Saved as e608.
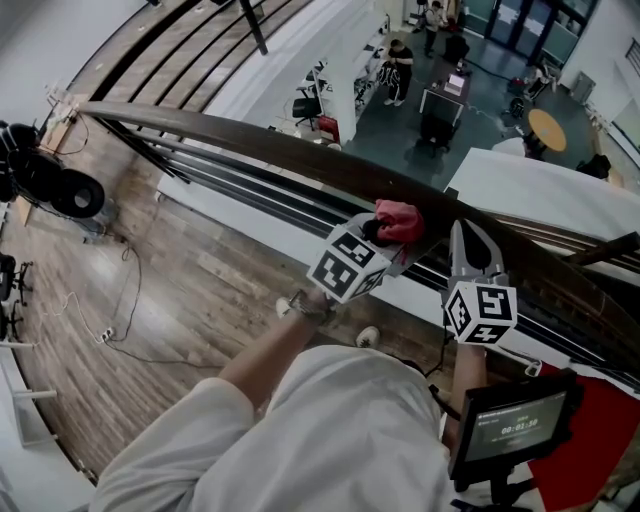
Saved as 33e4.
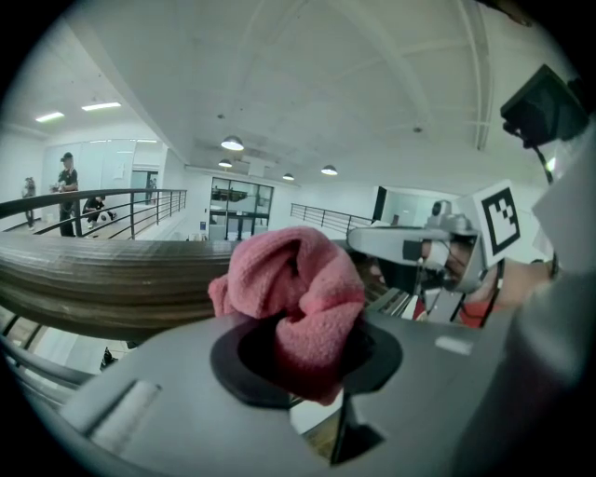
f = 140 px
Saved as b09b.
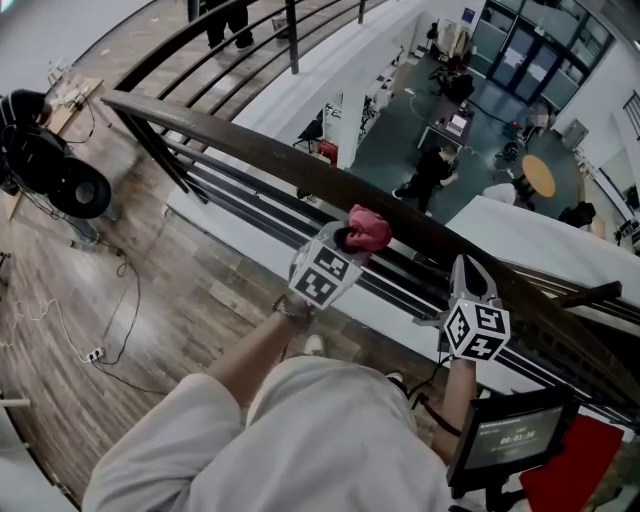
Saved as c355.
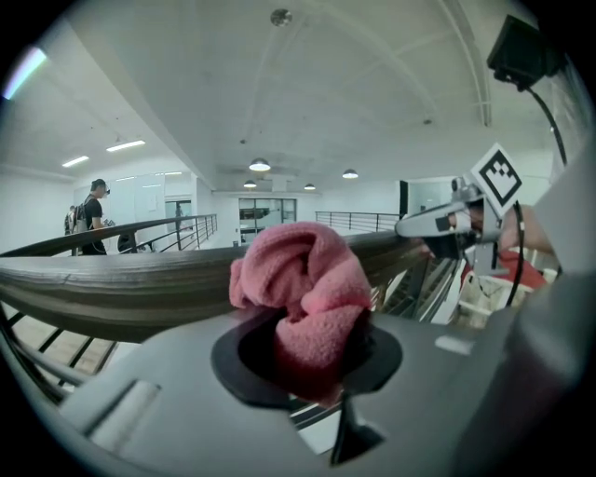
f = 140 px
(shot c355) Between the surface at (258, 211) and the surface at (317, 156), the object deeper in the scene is the surface at (258, 211).
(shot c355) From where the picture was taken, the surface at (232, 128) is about 3.2 m away.
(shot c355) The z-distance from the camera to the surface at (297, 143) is 4.6 m.
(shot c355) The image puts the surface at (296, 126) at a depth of 3.6 m.
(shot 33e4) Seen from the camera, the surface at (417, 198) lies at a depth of 4.1 m.
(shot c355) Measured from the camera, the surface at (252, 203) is 7.5 m away.
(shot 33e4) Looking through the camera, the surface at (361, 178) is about 4.5 m away.
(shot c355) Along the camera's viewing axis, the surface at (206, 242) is 3.8 m out.
